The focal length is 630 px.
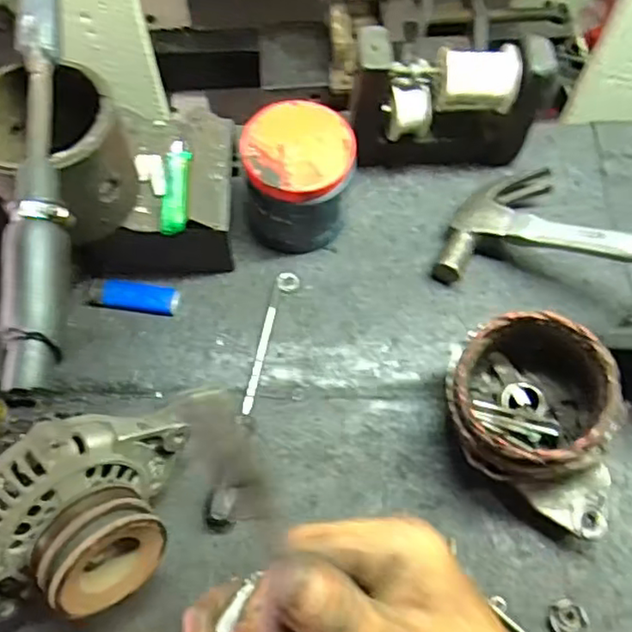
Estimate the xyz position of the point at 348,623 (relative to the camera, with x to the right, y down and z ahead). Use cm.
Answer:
(1.1, 10.5, 21.6)

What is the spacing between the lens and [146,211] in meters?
0.523

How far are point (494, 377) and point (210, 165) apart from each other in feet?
0.962

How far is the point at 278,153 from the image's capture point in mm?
512

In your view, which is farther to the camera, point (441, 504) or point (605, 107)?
point (605, 107)

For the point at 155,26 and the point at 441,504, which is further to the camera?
the point at 155,26

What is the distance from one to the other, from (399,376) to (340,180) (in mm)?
174

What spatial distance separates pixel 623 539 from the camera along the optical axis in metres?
0.487

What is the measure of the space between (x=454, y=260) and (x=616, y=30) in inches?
16.73

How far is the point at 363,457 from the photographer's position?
518 millimetres

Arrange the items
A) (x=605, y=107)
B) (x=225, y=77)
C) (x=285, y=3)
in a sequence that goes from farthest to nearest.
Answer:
(x=285, y=3)
(x=225, y=77)
(x=605, y=107)

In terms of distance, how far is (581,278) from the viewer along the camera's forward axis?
589 mm

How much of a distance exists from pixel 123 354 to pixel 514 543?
35.7 cm

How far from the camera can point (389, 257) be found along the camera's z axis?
23.22 inches

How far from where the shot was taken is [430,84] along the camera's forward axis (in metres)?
0.544

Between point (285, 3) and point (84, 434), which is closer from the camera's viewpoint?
point (84, 434)

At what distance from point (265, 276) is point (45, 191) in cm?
26.5

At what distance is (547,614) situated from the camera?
1.539ft

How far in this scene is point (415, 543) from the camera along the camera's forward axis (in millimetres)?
247

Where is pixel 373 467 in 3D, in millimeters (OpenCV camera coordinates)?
(47, 123, 516)

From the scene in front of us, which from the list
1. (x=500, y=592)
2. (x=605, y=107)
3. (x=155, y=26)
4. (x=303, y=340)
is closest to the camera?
(x=500, y=592)

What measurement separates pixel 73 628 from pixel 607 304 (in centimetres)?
51.8

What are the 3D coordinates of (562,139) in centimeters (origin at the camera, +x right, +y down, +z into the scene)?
(25.4, -18.2, 65.3)
